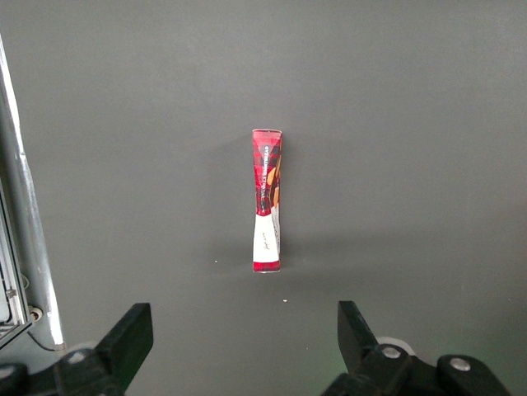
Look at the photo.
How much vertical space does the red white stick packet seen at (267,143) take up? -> It stands 10.9 centimetres high.
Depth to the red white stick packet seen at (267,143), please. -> Somewhere near 44.9 centimetres.
